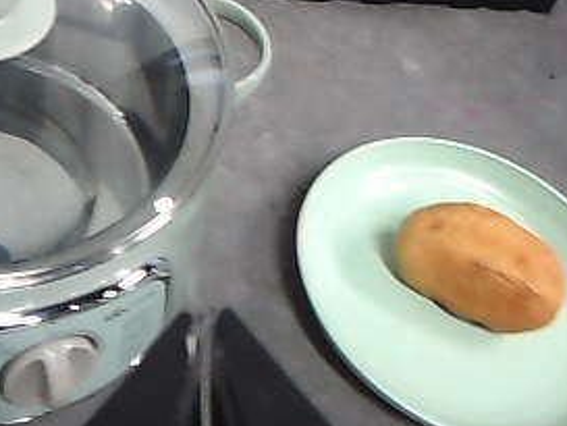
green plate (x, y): column 441, row 385
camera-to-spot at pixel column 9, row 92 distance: 0.52 m
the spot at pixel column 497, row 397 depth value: 0.53 m
